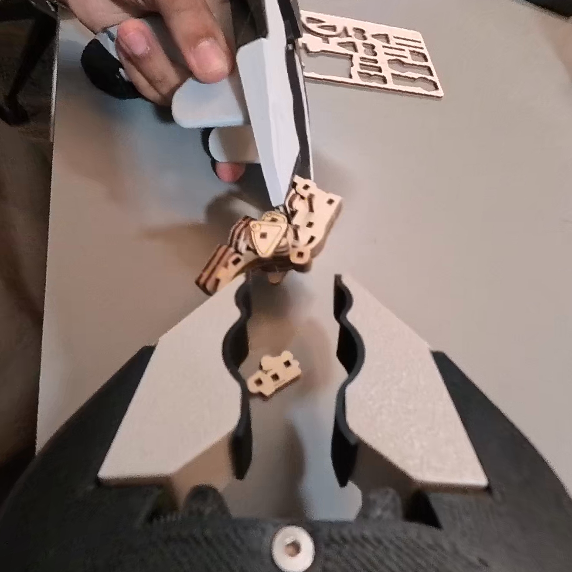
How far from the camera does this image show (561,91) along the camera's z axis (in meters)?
0.338

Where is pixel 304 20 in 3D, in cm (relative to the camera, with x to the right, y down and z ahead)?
(1.7, -22.3, 31.2)

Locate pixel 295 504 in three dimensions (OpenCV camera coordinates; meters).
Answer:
(0.005, 0.092, 0.142)

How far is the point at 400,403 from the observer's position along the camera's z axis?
7.5 centimetres

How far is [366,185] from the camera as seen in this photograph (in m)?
0.237

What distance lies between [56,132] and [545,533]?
27.0cm

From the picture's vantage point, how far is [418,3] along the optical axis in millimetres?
370

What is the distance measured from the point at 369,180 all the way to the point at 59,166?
0.609 ft

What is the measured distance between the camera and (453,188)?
0.819ft

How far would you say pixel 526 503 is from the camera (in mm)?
56

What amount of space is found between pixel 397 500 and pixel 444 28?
43.5 cm

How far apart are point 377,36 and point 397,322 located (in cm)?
32.6

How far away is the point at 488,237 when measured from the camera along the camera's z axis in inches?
9.17

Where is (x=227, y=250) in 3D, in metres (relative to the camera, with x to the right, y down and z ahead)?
(-0.025, -0.015, 0.155)

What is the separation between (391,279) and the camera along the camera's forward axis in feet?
0.670

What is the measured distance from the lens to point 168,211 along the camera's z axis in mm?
202
